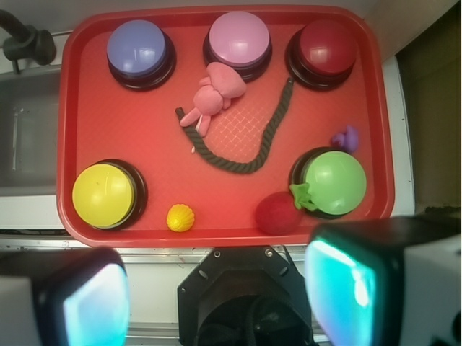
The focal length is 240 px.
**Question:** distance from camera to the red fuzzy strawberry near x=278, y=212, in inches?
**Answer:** Approx. 10.0 in.

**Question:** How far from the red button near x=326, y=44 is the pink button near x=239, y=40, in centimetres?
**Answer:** Approx. 10.2 cm.

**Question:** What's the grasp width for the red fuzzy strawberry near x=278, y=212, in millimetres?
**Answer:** Approx. 47 mm.

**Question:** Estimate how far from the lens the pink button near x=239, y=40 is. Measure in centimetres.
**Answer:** Approx. 27.0 cm.

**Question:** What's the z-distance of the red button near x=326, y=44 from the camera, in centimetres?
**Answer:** Approx. 26.6 cm.

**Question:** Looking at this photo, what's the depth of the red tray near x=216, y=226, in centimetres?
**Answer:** Approx. 28.5 cm.

